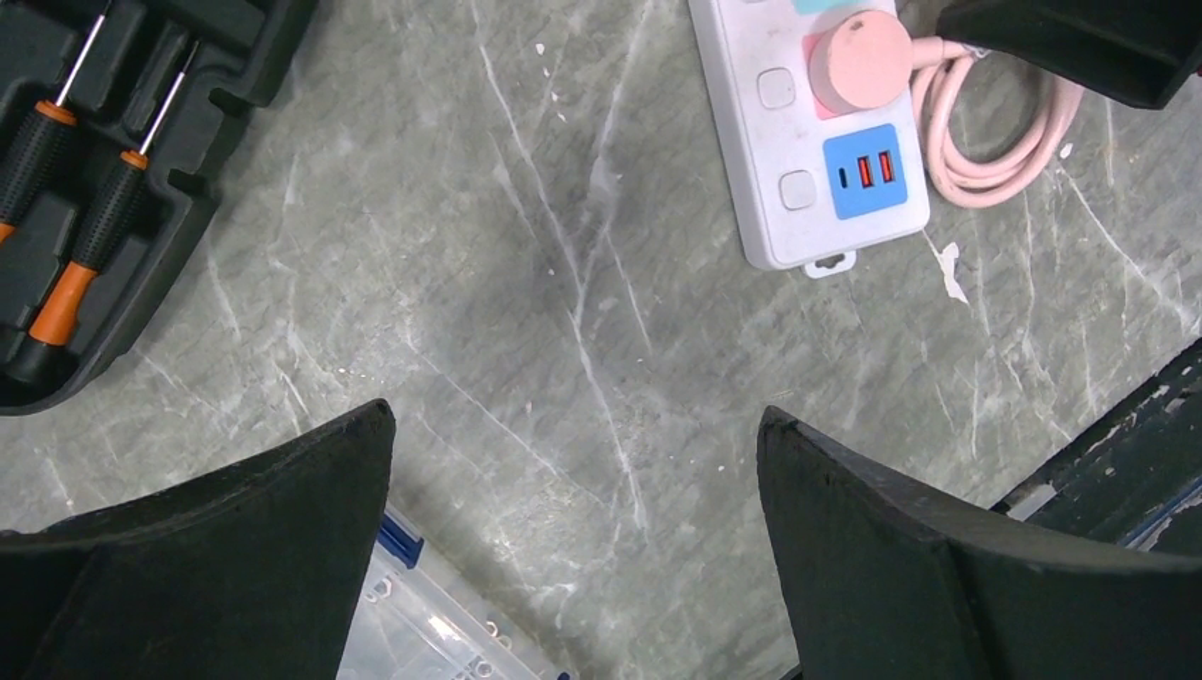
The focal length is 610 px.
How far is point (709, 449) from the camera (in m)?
0.298
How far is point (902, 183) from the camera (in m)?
0.260
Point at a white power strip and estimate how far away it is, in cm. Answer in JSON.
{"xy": [824, 169], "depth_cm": 25.4}
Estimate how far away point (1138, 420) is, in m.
0.331
